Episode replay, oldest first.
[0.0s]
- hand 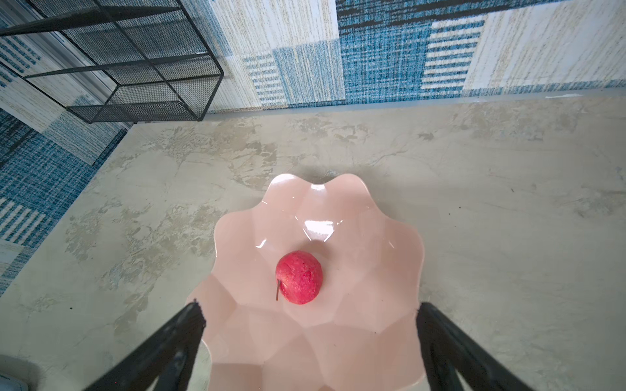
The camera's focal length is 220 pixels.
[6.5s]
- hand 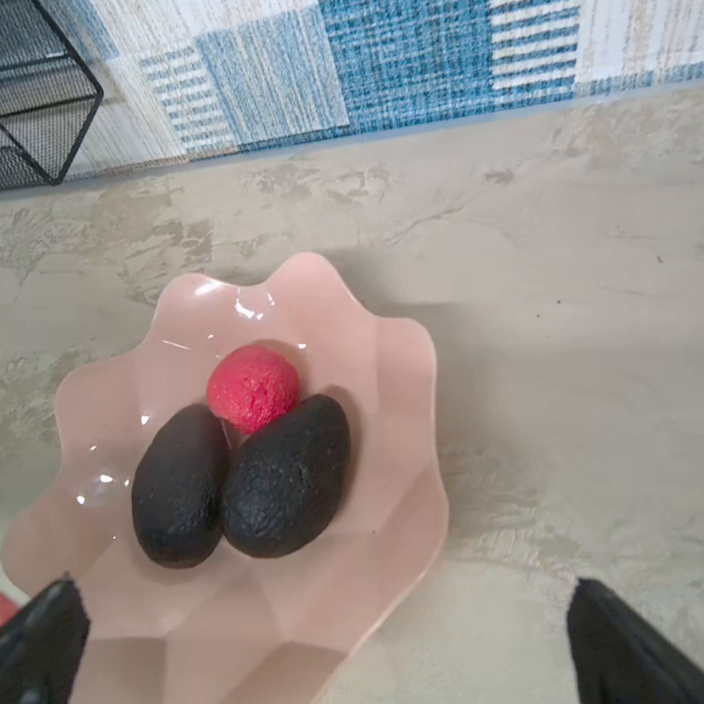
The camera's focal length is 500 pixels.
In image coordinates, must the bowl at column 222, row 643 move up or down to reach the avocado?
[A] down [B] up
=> [B]
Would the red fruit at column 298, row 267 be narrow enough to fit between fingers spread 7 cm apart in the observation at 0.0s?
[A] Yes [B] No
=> [A]
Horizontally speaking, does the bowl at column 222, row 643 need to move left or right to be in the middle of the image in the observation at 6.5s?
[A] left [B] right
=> [B]
